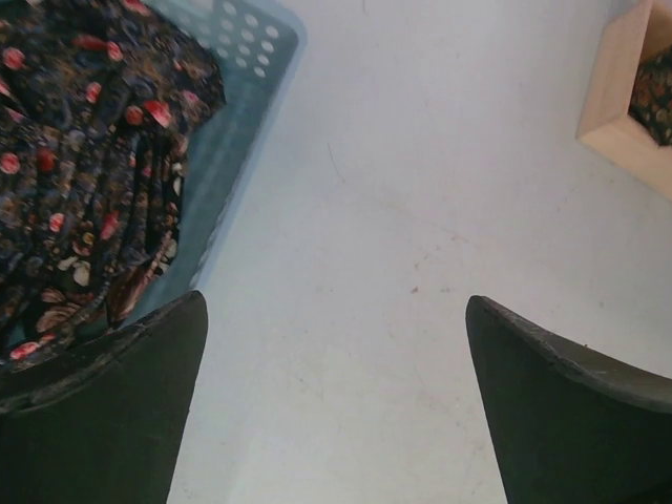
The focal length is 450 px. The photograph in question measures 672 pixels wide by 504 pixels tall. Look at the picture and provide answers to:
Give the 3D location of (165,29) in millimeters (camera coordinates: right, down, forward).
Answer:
(-113, -147, 298)

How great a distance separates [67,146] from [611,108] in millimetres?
473

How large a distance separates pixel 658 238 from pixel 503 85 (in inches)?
9.60

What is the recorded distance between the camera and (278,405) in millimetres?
332

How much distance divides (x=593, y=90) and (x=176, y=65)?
42.2 centimetres

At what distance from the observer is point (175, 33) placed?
30.4 cm

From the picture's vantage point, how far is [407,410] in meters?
0.36

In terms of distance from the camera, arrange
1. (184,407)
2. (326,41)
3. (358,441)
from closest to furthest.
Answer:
(184,407), (358,441), (326,41)

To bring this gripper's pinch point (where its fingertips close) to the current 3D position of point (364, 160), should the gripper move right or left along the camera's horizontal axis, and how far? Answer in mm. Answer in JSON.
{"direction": "right", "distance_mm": 26}

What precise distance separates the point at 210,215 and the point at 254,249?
0.134 ft

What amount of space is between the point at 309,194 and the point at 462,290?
0.16 meters

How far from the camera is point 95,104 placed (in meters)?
0.28

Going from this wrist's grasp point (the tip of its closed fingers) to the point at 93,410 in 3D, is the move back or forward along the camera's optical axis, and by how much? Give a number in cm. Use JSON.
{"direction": "back", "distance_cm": 6.6}

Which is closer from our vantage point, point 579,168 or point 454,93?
point 454,93

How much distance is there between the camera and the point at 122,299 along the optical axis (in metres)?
0.27

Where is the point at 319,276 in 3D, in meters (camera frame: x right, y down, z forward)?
(-0.013, 0.020, 0.357)

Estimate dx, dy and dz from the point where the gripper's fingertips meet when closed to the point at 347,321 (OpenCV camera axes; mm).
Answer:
(10, 37, 210)

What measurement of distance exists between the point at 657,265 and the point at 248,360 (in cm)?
44.4

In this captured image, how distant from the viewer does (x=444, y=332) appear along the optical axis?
385mm

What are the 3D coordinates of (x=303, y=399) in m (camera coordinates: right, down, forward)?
(-0.024, 0.111, 0.339)

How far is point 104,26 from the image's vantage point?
0.923 ft

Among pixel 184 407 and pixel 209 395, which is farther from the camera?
pixel 209 395

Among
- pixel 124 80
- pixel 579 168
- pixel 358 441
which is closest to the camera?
pixel 124 80

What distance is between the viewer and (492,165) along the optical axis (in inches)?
16.87

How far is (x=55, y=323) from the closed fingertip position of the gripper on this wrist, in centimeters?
20.4

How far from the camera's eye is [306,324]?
0.35 m

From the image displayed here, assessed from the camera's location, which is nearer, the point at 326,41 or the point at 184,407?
the point at 184,407
